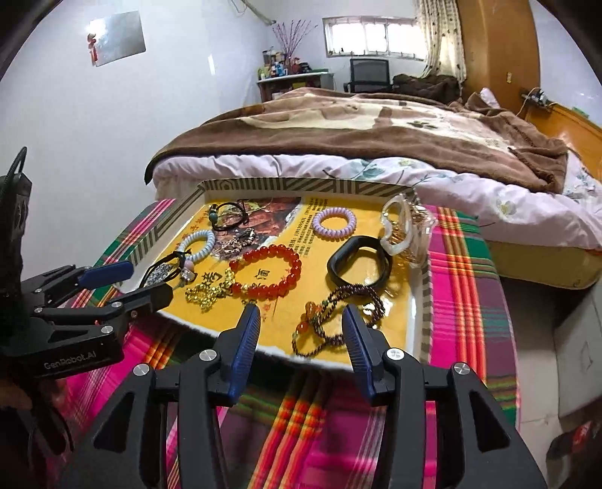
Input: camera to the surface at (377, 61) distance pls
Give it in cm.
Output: 172.2cm
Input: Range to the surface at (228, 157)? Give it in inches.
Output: 24.9in
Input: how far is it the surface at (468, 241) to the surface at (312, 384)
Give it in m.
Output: 0.238m
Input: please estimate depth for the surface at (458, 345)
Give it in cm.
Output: 14.8cm
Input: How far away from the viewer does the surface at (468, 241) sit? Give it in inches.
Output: 8.9in
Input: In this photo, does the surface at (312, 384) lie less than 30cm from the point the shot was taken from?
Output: yes
